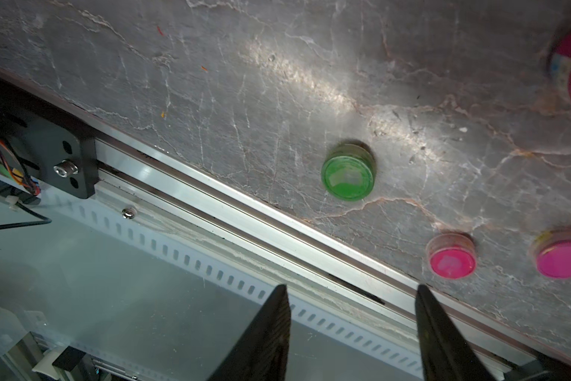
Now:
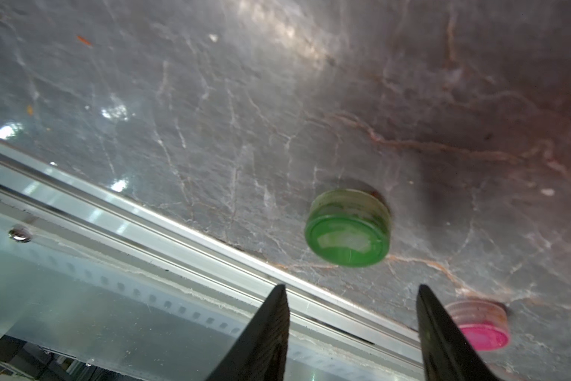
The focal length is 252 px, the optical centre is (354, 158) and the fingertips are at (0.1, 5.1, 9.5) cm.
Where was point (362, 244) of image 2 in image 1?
[357, 177]
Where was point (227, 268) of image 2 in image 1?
[267, 229]
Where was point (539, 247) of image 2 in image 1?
[474, 174]
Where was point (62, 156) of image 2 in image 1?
[172, 144]
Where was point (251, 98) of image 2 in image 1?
[289, 90]
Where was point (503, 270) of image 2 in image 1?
[457, 199]
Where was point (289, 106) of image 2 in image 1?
[309, 92]
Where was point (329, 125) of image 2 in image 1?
[331, 101]
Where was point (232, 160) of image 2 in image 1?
[276, 133]
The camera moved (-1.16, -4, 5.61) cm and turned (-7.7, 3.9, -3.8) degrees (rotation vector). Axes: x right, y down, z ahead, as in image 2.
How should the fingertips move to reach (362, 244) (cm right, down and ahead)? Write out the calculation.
In image 1: (357, 177)
Lens distortion: small
Corrected for the turn = (357, 177) rotated by (7.7, -3.9, 3.8) degrees = (340, 143)
Disparity in y = 143 - 244 = -101 px
Pixels from centre = 143 - 158 = -15 px
Depth = (focal length · move down - pixels from centre · move ahead) / disparity = (252 · (-4) - (-15) · 5.61) / (-101) = (-1008 - (-84.15)) / (-101) = -923.85 / (-101) = 9.1 cm
Right of the camera ≈ 0.3 cm
Down from the camera ≈ 2.9 cm
Offset = (right, down, depth) - fingertips = (0.3, 2.9, 9.1) - (0.1, 5.1, 9.5) = (0.2, -2.2, -0.4) cm
Is that point where the fingertips would close? no
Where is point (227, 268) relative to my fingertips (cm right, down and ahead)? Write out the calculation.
In image 1: (267, 229)
Lens distortion: small
Corrected for the turn = (267, 229) rotated by (7.7, -3.9, 3.8) degrees = (247, 189)
Disparity in y = 189 - 268 = -79 px
Pixels from centre = 189 - 158 = 31 px
Depth = (focal length · move down - pixels from centre · move ahead) / disparity = (252 · (-4) - 31 · 5.61) / (-79) = (-1008 - 173.91) / (-79) = -1181.91 / (-79) = 15.0 cm
Right of the camera ≈ -7.6 cm
Down from the camera ≈ 6.1 cm
Offset = (right, down, depth) - fingertips = (-7.6, 6.1, 15.0) - (0.1, 5.1, 9.5) = (-7.7, 1.0, 5.5) cm
Is that point where the fingertips would close? no
